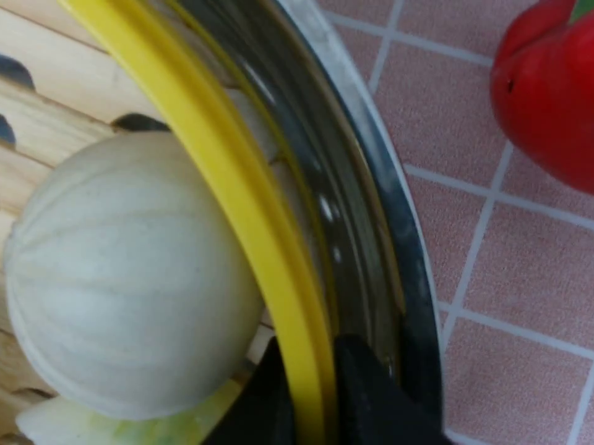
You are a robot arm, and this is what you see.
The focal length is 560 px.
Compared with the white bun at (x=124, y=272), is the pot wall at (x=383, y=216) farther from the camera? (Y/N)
Y
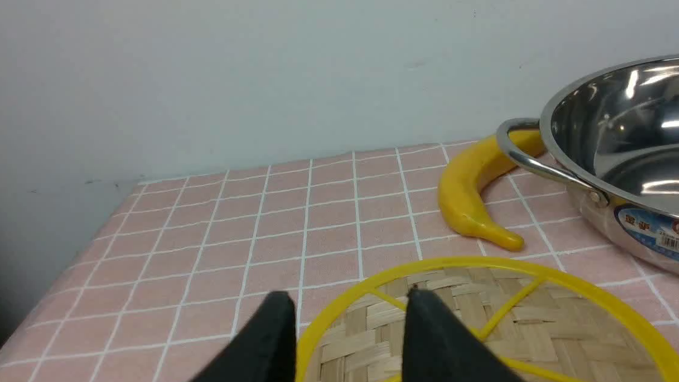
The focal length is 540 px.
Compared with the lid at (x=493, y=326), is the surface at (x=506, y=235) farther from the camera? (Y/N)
Y
